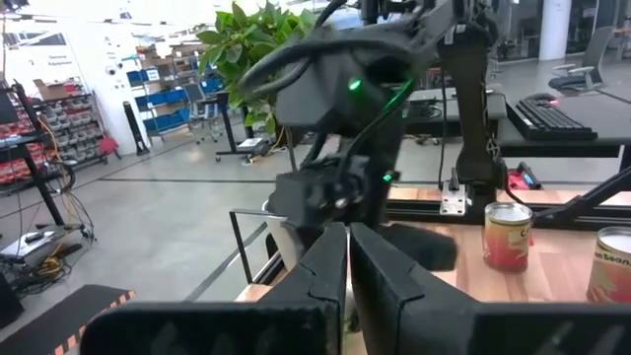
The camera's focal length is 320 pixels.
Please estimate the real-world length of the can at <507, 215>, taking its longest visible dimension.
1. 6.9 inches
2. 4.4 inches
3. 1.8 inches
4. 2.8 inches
2. 4.4 inches
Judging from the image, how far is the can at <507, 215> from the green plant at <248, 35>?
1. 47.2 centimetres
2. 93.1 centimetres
1. 47.2 centimetres
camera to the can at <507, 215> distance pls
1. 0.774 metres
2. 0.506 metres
2. 0.506 metres
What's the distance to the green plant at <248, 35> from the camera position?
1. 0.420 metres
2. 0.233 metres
1. 0.420 metres
